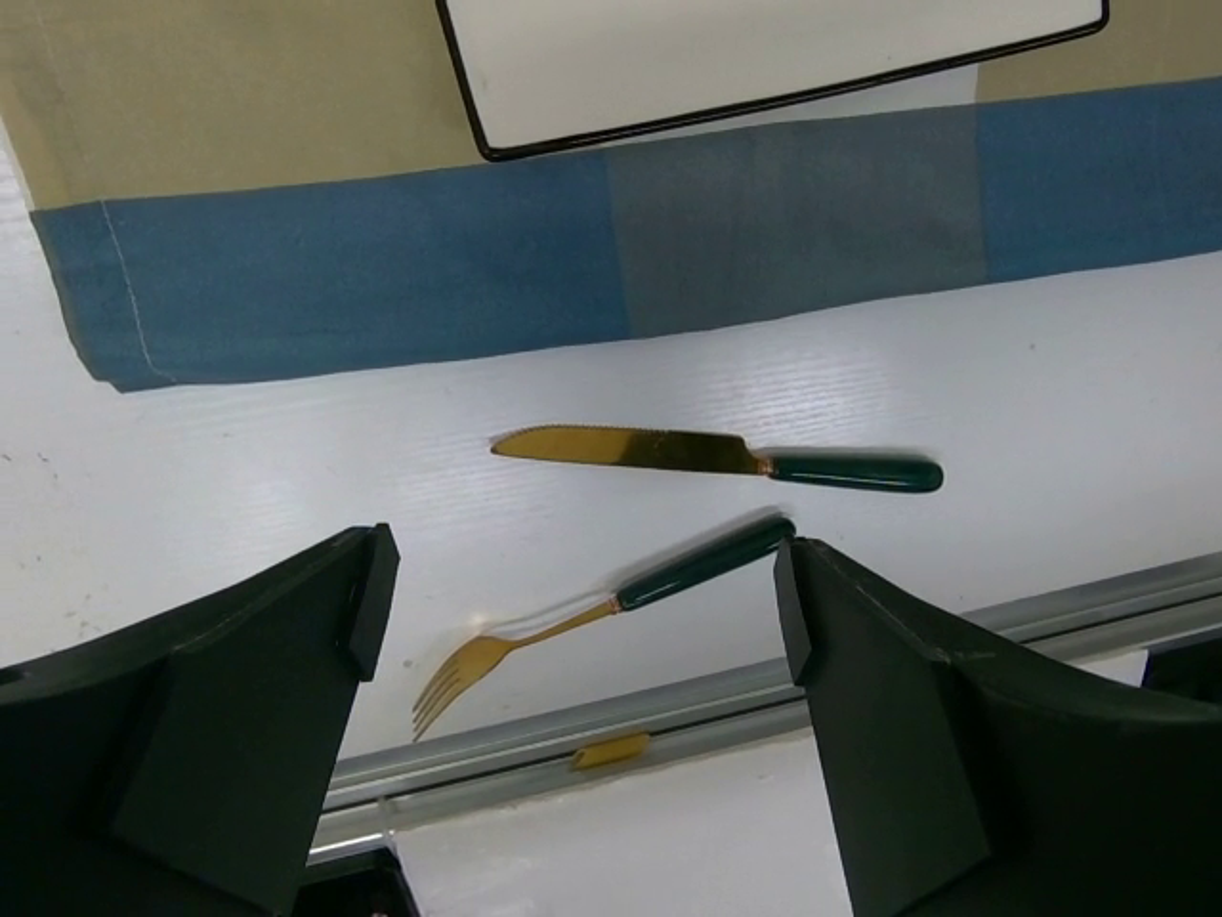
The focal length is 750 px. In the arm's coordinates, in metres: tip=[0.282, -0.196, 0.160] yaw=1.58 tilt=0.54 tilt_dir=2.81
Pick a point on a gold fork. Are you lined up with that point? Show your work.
Gold fork: pixel (757, 539)
Spot straight below the gripper: (520, 367)
Offset right in the image ≈ 0.099 m
Offset up in the image ≈ -0.079 m
Image right, in the arm's axes = (cos(yaw), sin(yaw)) = (cos(1.58), sin(1.58)) = (-0.009, 1.000)
Image up, in the arm's axes = (-sin(yaw), cos(yaw)) = (-1.000, -0.009)
Move = offset right × image right + offset up × image up = 0.099 × (-0.009, 1.000) + (-0.079) × (-1.000, -0.009) = (0.078, 0.100) m
New position = tip + move = (0.282, -0.196) + (0.078, 0.100) = (0.360, -0.096) m
Distance to move = √(0.078² + 0.100²) = 0.127 m
Lined up (within 0.02 m)? 0.127 ≥ 0.02, so no
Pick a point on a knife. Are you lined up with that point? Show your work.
Knife: pixel (669, 449)
Spot straight below the gripper: (520, 367)
Offset right in the image ≈ 0.060 m
Offset up in the image ≈ -0.037 m
Image right, in the arm's axes = (cos(yaw), sin(yaw)) = (cos(1.58), sin(1.58)) = (-0.009, 1.000)
Image up, in the arm's axes = (-sin(yaw), cos(yaw)) = (-1.000, -0.009)
Move = offset right × image right + offset up × image up = 0.060 × (-0.009, 1.000) + (-0.037) × (-1.000, -0.009) = (0.036, 0.060) m
New position = tip + move = (0.282, -0.196) + (0.036, 0.060) = (0.318, -0.136) m
Distance to move = √(0.036² + 0.060²) = 0.070 m
Lined up (within 0.02 m)? 0.070 ≥ 0.02, so no
